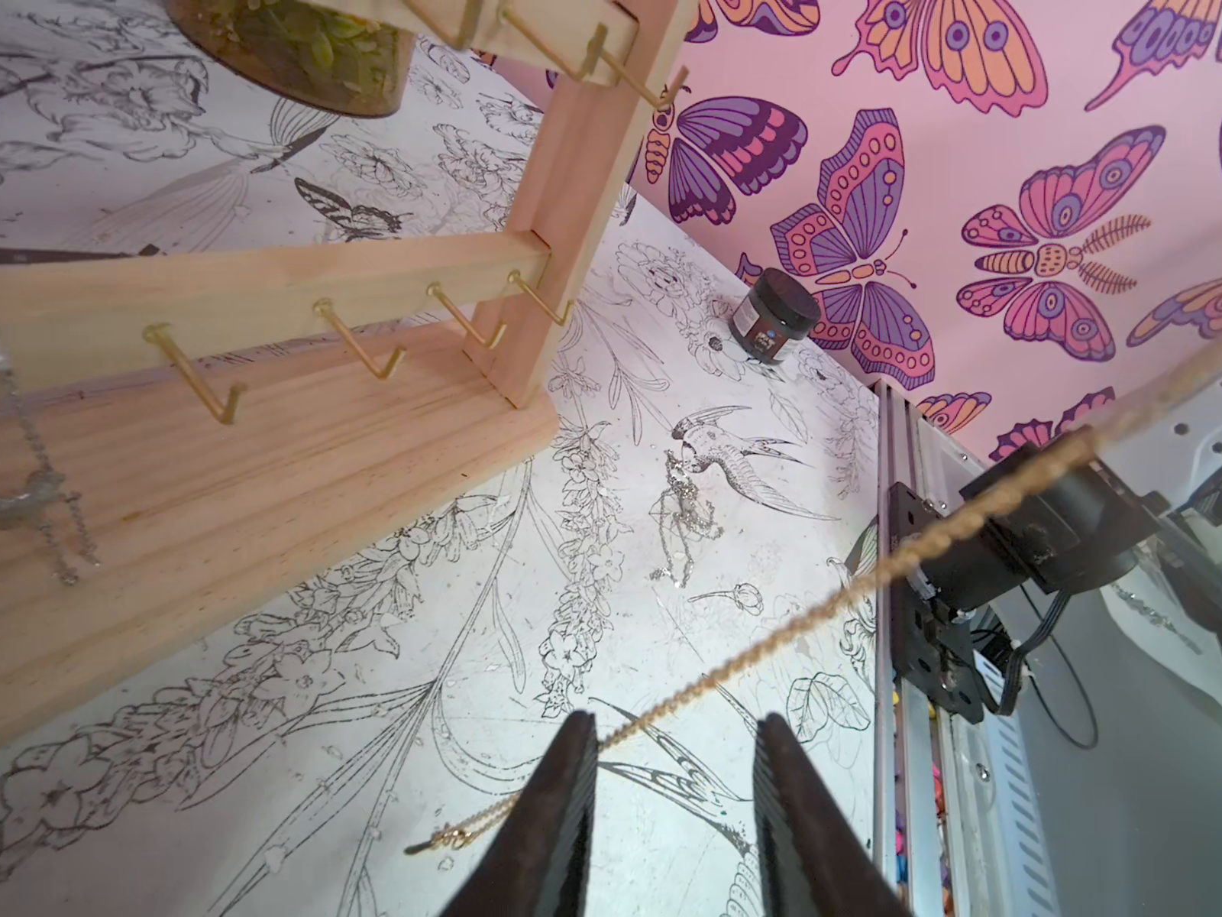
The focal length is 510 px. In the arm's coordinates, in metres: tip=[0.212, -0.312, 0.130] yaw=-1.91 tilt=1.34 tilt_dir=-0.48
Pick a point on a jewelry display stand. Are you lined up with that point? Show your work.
Jewelry display stand: pixel (208, 508)
Where the gripper would land, going straight down: (489, 876)
Error right in the picture: about -0.124 m
Error up in the picture: about 0.080 m
Picture right, in the arm's axes = (cos(yaw), sin(yaw)) = (cos(-1.91), sin(-1.91)) = (-0.333, -0.943)
Picture up, in the arm's axes = (-sin(yaw), cos(yaw)) = (0.943, -0.333)
Move = error right * picture right + error up * picture up = -0.124 * (-0.333, -0.943) + 0.080 * (0.943, -0.333) = (0.117, 0.090) m
New position = tip + move = (0.212, -0.312) + (0.117, 0.090) = (0.329, -0.222) m
Length of the move = sqrt(0.117^2 + 0.090^2) = 0.148 m
Lined up (within 0.02 m)? 0.148 >= 0.02, so no
